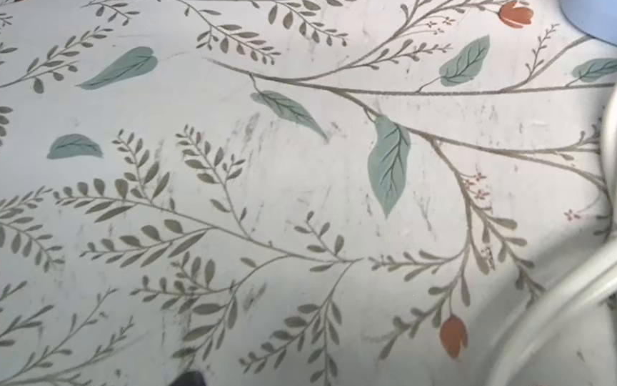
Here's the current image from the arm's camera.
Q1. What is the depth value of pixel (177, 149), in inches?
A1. It's 8.1 inches away.

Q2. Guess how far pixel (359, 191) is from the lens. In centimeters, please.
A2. Estimated at 17.3 centimeters.

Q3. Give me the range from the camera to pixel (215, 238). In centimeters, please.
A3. Its depth is about 18.1 centimeters.

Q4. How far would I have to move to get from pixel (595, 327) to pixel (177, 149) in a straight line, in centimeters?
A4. approx 16.0 centimeters

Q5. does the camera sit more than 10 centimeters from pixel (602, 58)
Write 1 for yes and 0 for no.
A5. 1

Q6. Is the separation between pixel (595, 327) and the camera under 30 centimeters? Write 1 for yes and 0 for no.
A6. 1

